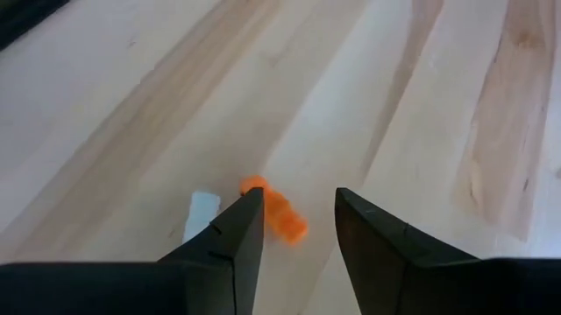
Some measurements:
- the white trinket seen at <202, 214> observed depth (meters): 0.11
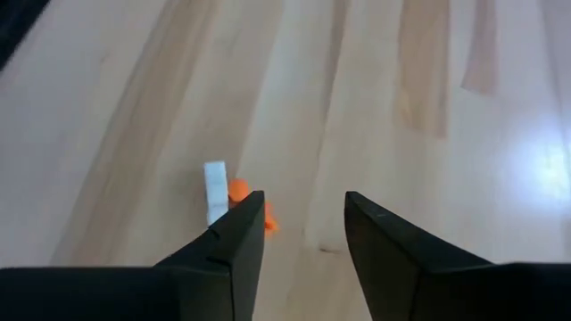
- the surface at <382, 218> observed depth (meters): 0.08
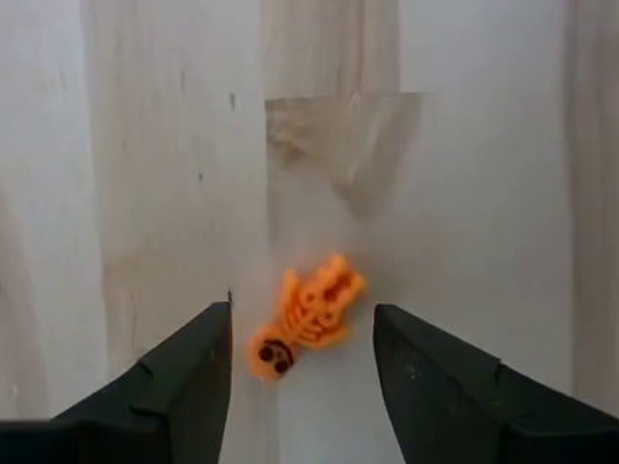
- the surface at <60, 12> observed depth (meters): 0.11
